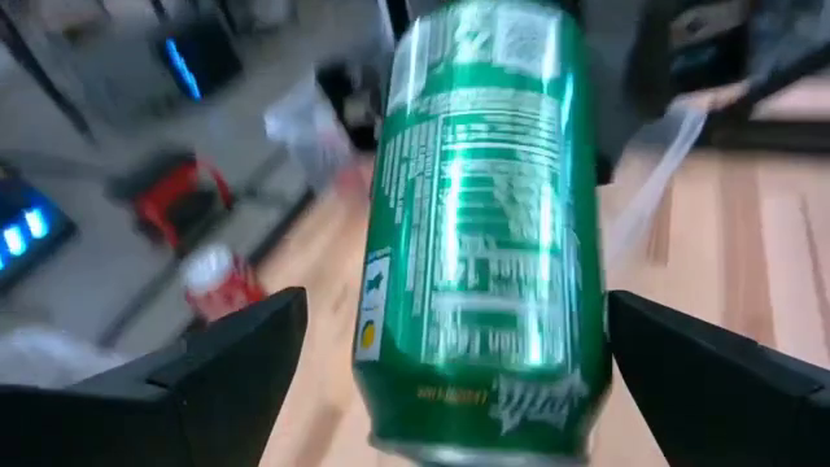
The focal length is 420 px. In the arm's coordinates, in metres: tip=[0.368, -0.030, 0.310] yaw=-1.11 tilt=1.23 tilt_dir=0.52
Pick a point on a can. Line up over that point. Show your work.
Can: pixel (486, 234)
Going straight down, the gripper lands at: (457, 310)
Error right in the image ≈ 0.009 m
Error up in the image ≈ -0.003 m
Image right, in the arm's axes = (cos(yaw), sin(yaw)) = (cos(-1.11), sin(-1.11)) = (0.445, -0.896)
Image up, in the arm's axes = (-sin(yaw), cos(yaw)) = (0.896, 0.445)
Move = error right · image right + error up · image up = 0.009 · (0.445, -0.896) + (-0.003) · (0.896, 0.445) = (0.001, -0.009) m
New position = tip + move = (0.368, -0.030) + (0.001, -0.009) = (0.369, -0.039) m
Distance to move = √(0.001² + (-0.009)²) = 0.009 m
Lined up already (within 0.02 m)? 0.009 < 0.02, so yes
